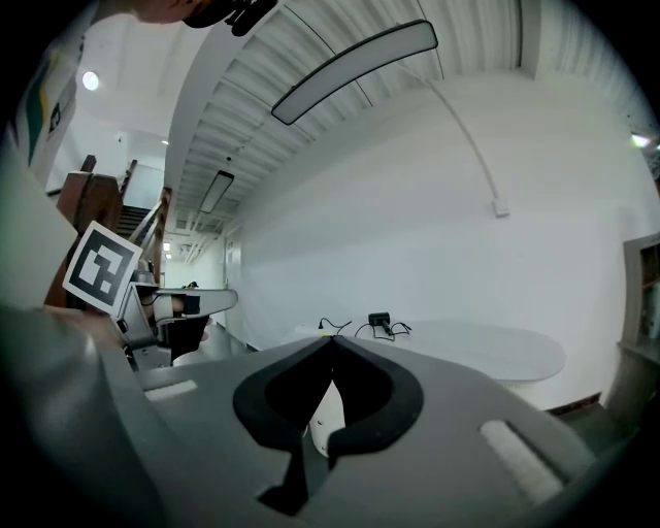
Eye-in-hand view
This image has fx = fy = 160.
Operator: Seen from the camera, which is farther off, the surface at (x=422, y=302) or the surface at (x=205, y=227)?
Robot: The surface at (x=205, y=227).
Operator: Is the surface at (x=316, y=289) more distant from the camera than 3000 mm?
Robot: No.
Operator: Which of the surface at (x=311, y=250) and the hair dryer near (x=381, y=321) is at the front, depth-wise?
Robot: The hair dryer near (x=381, y=321).
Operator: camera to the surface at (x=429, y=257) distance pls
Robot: 794 mm.
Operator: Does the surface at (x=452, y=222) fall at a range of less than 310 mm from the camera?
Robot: No.
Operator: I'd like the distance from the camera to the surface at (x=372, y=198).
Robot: 1034 mm.
